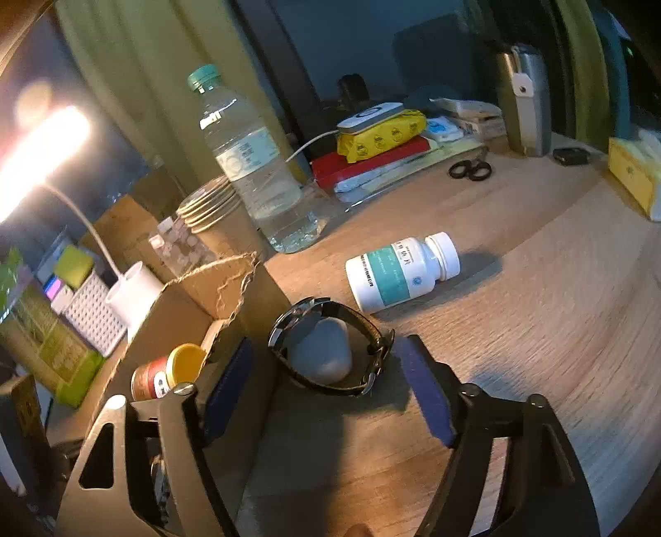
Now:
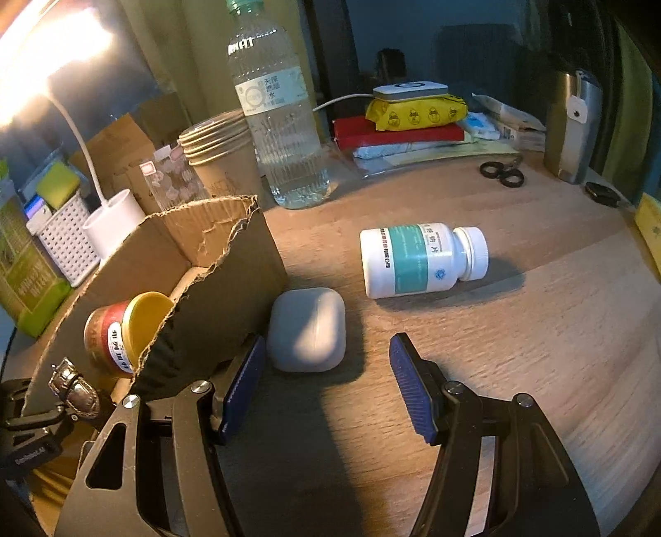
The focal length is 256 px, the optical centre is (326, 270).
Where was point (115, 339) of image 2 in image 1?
[161, 386]
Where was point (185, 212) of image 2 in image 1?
[199, 275]
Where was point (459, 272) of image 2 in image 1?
[435, 274]
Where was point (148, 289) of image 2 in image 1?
[182, 343]
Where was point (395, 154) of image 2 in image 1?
[372, 180]
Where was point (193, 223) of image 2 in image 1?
[208, 283]
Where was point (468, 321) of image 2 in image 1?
[454, 314]
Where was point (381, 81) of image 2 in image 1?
[347, 109]
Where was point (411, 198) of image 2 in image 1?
[391, 219]
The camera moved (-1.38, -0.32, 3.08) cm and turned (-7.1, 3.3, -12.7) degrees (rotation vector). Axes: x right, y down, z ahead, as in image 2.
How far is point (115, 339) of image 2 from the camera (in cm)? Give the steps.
Match in image 1: (161, 386)
Lens distortion: too large to triangulate
Depth ≈ 10.6 cm
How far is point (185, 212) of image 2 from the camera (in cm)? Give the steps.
Match in image 1: (199, 275)
Lens distortion: too large to triangulate
Depth ≈ 17.2 cm
